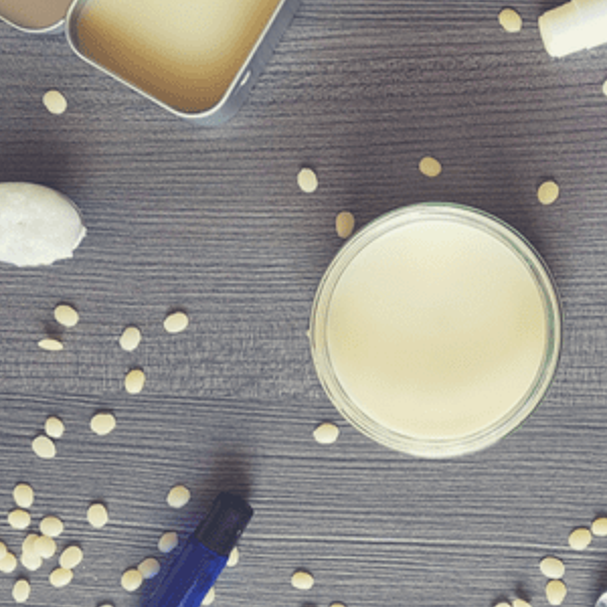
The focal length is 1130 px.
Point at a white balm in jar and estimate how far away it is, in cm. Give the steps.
Location: (436, 330)
Edges: (393, 448), (478, 211)
Span in pixels = sqrt((478 - 393)^2 + (448 - 211)^2) = 252 px
Physical span: about 7.6 cm
Distance = focal length * physical span / span in pixels = 1130 * 7.6 / 252 = 34.1 cm
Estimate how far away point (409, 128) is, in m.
0.356
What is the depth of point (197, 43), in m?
0.339
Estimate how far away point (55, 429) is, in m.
0.365
